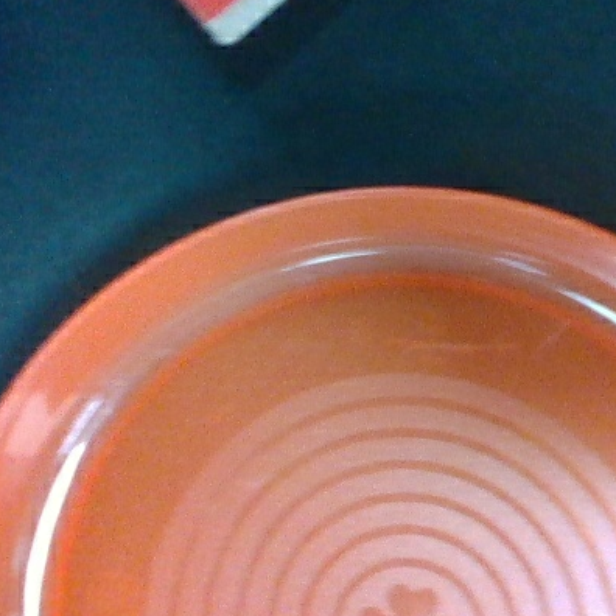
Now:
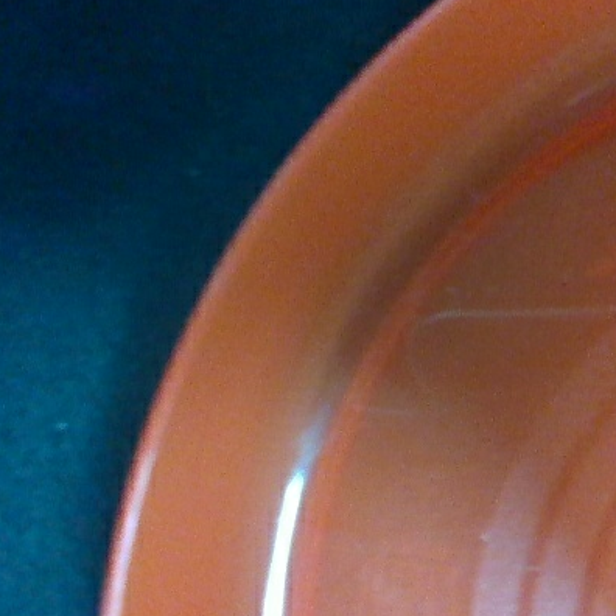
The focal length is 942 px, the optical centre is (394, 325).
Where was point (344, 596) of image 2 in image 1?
[74, 600]
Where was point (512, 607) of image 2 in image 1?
[166, 603]
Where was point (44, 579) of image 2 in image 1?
out of view
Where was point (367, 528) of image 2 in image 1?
[86, 563]
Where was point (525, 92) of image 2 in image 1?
[160, 327]
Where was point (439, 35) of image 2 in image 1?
[97, 311]
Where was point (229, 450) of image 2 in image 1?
out of view
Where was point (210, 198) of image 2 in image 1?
out of view
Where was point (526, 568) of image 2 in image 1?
[173, 582]
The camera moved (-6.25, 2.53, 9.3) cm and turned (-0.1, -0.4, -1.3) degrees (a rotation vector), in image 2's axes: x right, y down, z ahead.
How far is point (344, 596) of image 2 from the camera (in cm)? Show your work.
Same point in image 1: (74, 600)
Lens distortion: small
Corrected for the turn = (74, 600) rotated by (0.1, 0.4, 1.3) degrees = (75, 590)
Disparity in x = 75 − 344 = -269 px
Pixels from centre = 75 − 394 = -319 px
Depth = (focal length × move right − pixels from centre × move ahead) ÷ disparity = (942 × (-6.25) − (-319) × 9.3) ÷ (-269) = (-5887.5 − (-2966.7)) ÷ (-269) = -2920.8 ÷ (-269) = 10.9 cm
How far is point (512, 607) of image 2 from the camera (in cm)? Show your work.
Same point in image 1: (166, 603)
Lens distortion: small
Corrected for the turn = (166, 603) rotated by (0.1, 0.4, 1.3) degrees = (167, 596)
Disparity in x = 167 − 512 = -345 px
Pixels from centre = 167 − 394 = -227 px
Depth = (focal length × move right − pixels from centre × move ahead) ÷ disparity = (942 × (-6.25) − (-227) × 9.3) ÷ (-345) = (-5887.5 − (-2111.1)) ÷ (-345) = -3776.4 ÷ (-345) = 10.9 cm
